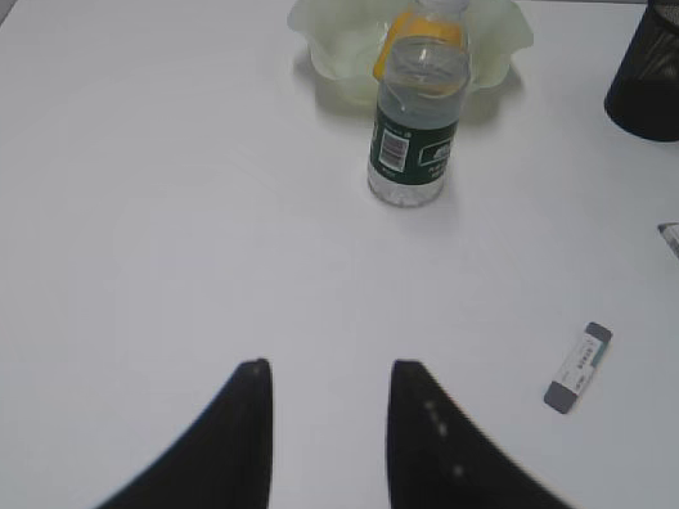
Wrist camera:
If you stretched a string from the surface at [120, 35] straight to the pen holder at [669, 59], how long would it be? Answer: 48.0 cm
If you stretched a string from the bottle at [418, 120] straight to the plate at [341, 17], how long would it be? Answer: 23.7 cm
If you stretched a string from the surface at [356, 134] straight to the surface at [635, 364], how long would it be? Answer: 26.8 cm
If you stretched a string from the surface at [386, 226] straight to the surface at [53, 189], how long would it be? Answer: 25.0 cm
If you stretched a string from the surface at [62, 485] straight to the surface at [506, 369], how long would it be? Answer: 26.0 cm
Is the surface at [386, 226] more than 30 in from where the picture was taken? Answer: no
